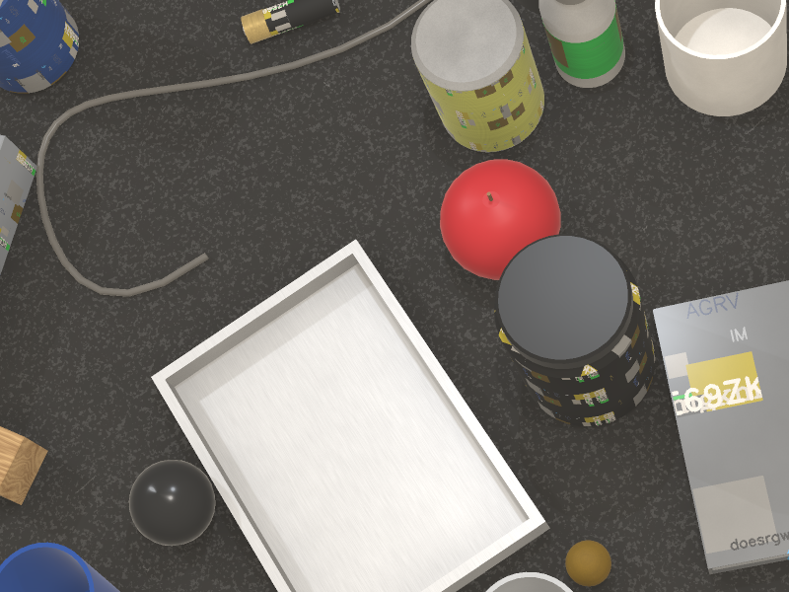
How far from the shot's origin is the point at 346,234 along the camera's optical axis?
1.245m

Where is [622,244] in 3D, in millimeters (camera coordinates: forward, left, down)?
(1199, -154, -35)

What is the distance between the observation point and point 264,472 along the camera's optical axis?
1.199 meters

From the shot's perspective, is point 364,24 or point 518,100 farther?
point 364,24

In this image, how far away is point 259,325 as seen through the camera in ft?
4.026

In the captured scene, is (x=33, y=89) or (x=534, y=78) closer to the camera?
(x=534, y=78)

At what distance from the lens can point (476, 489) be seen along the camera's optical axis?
3.820 ft

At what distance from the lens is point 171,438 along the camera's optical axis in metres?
1.224

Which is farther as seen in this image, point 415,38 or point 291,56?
point 291,56

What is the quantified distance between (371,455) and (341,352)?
0.248ft

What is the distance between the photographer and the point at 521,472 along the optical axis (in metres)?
1.165

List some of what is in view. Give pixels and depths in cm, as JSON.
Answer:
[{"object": "can", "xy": [478, 72], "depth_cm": 114.0}]

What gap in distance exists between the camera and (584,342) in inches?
40.71

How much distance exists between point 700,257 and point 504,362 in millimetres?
148

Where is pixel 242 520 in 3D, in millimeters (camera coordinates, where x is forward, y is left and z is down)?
(1171, 100, 148)

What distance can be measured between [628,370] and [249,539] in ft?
0.905

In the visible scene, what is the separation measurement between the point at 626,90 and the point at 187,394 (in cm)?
36.9

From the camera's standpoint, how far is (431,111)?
1.260 meters
